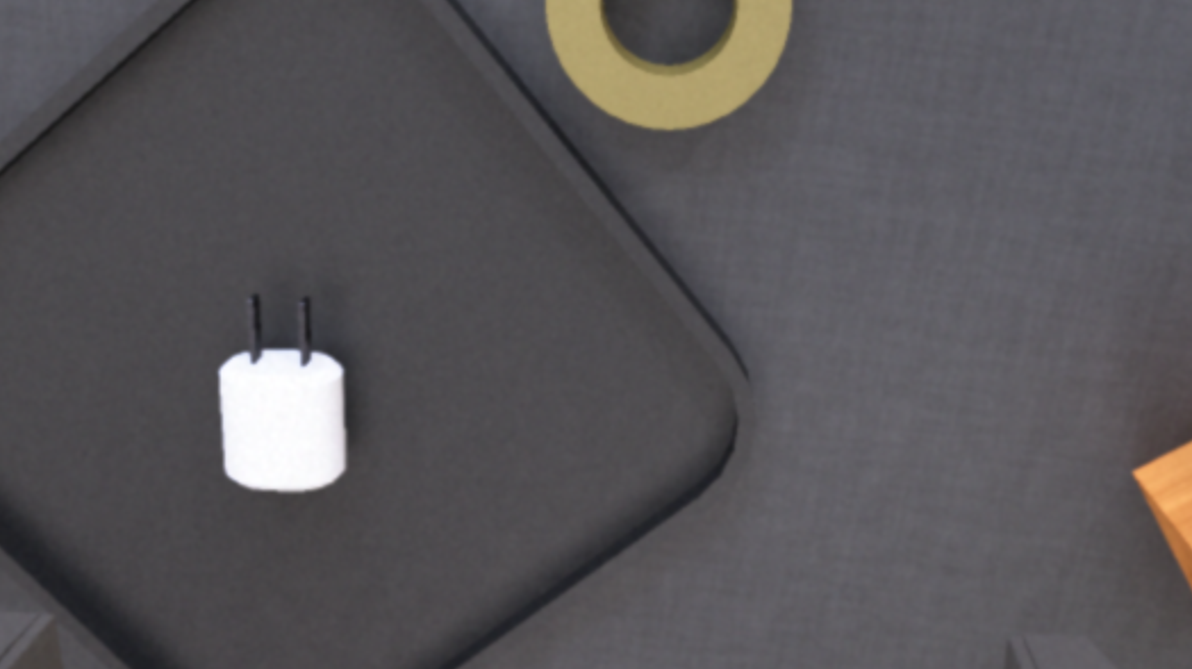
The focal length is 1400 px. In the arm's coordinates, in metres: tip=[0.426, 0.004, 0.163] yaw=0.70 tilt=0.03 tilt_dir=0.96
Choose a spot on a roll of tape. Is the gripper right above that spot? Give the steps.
Roll of tape: pixel (701, 76)
Where the gripper would land: (627, 87)
Gap right in the image ≈ 0.017 m
Gap up in the image ≈ 0.003 m
Image right, in the arm's axes = (cos(yaw), sin(yaw)) = (cos(0.70), sin(0.70)) = (0.765, 0.644)
Image up, in the arm's axes = (-sin(yaw), cos(yaw)) = (-0.644, 0.765)
Move = gap right × image right + gap up × image up = 0.017 × (0.765, 0.644) + 0.003 × (-0.644, 0.765) = (0.011, 0.013) m
New position = tip + move = (0.426, 0.004) + (0.011, 0.013) = (0.437, 0.017) m
Distance to move = √(0.011² + 0.013²) = 0.017 m
Lined up (within 0.02 m)? 0.017 < 0.02, so yes
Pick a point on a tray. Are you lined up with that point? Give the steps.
Tray: pixel (419, 285)
Where the gripper would land: (627, 87)
Gap right in the image ≈ -0.054 m
Gap up in the image ≈ -0.054 m
Image right, in the arm's axes = (cos(yaw), sin(yaw)) = (cos(0.70), sin(0.70)) = (0.765, 0.644)
Image up, in the arm's axes = (-sin(yaw), cos(yaw)) = (-0.644, 0.765)
Move = gap right × image right + gap up × image up = -0.054 × (0.765, 0.644) + (-0.054) × (-0.644, 0.765) = (-0.007, -0.076) m
New position = tip + move = (0.426, 0.004) + (-0.007, -0.076) = (0.419, -0.072) m
Distance to move = √((-0.007)² + (-0.076)²) = 0.076 m
Lined up (within 0.02 m)? 0.076 ≥ 0.02, so no
